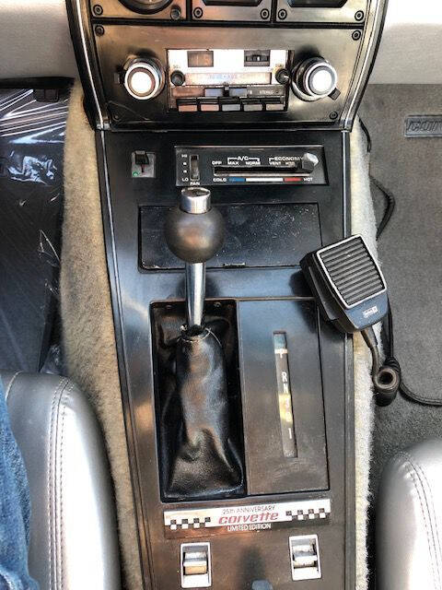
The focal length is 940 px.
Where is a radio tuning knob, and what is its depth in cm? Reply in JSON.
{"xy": [314, 79], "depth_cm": 73.8}
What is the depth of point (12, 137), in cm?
100.7
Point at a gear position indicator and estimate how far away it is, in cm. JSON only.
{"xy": [284, 395], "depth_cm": 71.8}
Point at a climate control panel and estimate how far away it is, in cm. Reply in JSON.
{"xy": [250, 166], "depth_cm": 78.6}
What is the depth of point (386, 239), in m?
1.040
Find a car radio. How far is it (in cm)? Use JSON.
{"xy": [227, 79], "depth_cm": 75.0}
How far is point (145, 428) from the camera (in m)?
0.711
